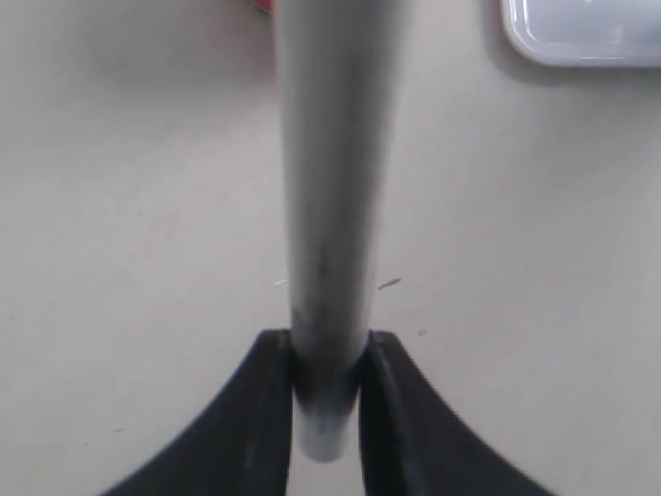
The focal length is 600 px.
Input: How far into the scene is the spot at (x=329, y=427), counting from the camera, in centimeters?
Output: about 12.1 centimeters
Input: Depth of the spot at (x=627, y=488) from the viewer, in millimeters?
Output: about 328 millimeters
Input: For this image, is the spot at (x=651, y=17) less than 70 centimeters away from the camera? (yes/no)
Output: yes
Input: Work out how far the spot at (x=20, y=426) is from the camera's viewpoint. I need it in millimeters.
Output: about 320 millimeters
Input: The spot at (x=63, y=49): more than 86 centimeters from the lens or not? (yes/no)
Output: no
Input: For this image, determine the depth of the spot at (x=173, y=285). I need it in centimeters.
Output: about 33.5 centimeters
